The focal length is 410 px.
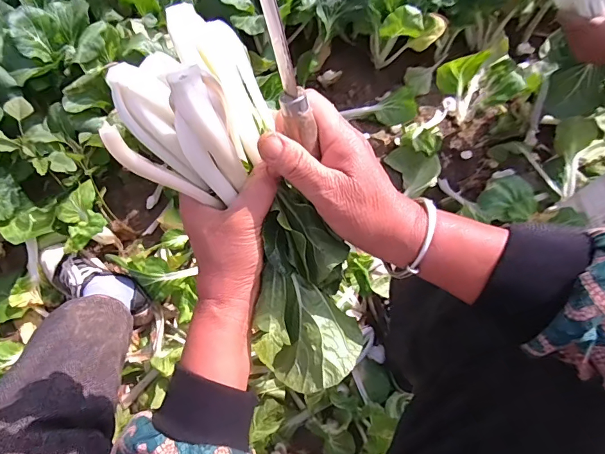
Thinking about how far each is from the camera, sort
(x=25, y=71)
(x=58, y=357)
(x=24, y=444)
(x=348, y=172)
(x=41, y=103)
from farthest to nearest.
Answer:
1. (x=41, y=103)
2. (x=25, y=71)
3. (x=58, y=357)
4. (x=24, y=444)
5. (x=348, y=172)

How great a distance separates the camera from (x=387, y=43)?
0.91m

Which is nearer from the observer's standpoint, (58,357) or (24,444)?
(24,444)

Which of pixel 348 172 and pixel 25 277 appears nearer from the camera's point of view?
pixel 348 172

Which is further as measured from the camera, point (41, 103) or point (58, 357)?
point (41, 103)

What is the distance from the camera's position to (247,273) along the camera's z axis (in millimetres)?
295

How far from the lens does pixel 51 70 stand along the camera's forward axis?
731 millimetres

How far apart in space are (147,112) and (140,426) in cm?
22.0

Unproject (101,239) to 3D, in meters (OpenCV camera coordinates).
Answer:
(-0.393, 0.024, 0.756)

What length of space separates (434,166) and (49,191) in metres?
0.80

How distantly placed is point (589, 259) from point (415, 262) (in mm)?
96

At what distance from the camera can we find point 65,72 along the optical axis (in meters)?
0.73

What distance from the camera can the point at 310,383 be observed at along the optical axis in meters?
0.30

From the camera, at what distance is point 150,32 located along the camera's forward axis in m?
0.79

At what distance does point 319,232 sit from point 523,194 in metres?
0.53

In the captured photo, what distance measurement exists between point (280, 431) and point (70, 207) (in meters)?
0.54

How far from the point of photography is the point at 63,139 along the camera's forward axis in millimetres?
699

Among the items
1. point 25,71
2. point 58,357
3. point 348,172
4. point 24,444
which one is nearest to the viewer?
point 348,172

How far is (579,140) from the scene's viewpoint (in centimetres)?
87.3

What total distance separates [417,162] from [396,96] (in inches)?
5.76

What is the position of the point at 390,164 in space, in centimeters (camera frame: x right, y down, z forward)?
(17.9, -12.8, 92.4)

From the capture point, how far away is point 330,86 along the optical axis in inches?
38.28

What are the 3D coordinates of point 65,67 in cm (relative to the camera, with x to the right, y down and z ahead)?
(-43.8, -29.1, 73.0)
